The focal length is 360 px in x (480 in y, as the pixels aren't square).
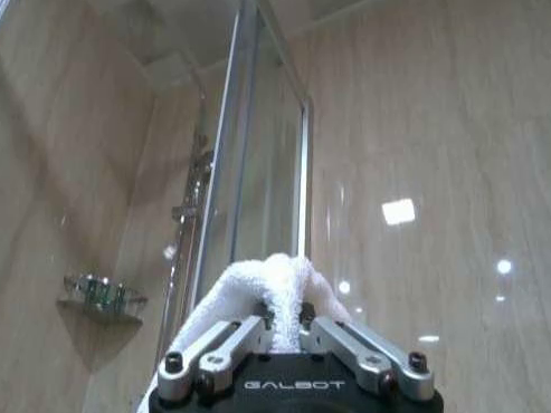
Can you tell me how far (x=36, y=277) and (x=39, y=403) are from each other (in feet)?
1.05

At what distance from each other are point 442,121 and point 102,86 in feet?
4.70

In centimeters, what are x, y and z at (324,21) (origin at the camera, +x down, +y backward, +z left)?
(-61.9, -161.3, -21.7)

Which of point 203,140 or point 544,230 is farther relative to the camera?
point 203,140

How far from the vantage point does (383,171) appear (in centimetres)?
121.2

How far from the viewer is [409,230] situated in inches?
43.29

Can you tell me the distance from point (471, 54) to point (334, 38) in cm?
53.4

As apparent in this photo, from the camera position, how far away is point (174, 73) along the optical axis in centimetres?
185.9

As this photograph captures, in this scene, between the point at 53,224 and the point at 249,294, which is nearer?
the point at 249,294

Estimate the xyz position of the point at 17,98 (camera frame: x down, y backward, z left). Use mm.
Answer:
(-295, -1282, 943)

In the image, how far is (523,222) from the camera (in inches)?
38.68

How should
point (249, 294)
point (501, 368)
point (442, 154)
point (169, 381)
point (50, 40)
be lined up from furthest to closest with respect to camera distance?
1. point (50, 40)
2. point (442, 154)
3. point (501, 368)
4. point (249, 294)
5. point (169, 381)

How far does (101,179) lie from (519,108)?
157.3cm

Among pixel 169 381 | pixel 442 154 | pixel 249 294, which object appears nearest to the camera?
pixel 169 381

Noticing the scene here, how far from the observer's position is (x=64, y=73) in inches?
57.86

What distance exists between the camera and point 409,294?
3.334ft

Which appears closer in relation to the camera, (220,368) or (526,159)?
(220,368)

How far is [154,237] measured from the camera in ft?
5.07

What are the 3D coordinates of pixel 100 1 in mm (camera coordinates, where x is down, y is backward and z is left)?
(-691, -1585, 790)

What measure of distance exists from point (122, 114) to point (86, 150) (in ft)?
0.88

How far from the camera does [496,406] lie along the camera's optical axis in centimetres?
84.8

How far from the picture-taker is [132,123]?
1.78 m

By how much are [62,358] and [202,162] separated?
2.545 feet
